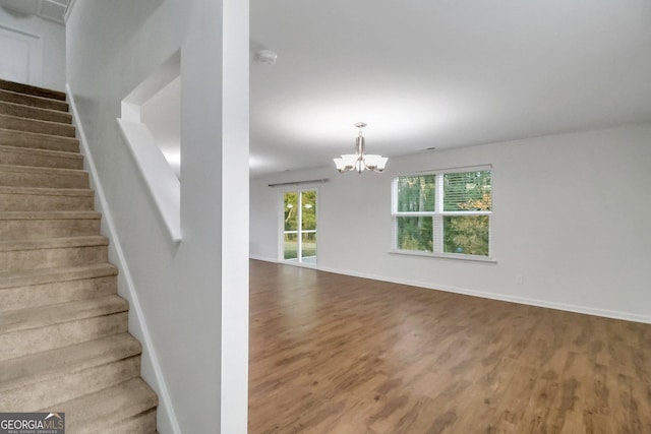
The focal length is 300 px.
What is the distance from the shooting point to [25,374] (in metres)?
1.27

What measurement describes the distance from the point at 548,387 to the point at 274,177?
23.8 ft

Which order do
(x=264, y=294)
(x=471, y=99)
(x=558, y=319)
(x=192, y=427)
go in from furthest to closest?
1. (x=264, y=294)
2. (x=558, y=319)
3. (x=471, y=99)
4. (x=192, y=427)

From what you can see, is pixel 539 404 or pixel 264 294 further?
pixel 264 294

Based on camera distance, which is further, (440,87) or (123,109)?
(440,87)

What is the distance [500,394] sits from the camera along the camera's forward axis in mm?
2182

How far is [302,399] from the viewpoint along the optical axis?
81.5 inches

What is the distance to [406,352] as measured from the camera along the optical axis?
9.33 ft

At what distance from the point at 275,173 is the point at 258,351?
601 centimetres

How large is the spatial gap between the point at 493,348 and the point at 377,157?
92.8 inches

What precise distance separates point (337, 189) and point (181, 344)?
19.1 feet

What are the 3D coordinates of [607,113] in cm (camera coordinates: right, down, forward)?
(316, -116, 341)

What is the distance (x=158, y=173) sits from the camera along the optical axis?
5.10ft

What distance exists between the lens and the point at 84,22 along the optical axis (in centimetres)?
275

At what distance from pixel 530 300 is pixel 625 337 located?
1235 mm

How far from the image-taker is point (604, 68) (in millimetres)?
2371

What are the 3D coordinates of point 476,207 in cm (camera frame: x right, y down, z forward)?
(252, -15, 508)

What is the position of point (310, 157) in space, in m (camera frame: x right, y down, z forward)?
(-0.29, -1.17, 5.95)

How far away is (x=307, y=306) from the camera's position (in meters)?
4.29

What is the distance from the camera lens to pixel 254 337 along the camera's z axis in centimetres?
311

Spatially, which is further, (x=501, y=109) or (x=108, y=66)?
(x=501, y=109)

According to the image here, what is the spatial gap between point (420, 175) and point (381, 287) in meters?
2.20

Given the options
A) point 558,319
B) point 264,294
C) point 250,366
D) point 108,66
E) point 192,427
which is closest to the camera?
point 192,427
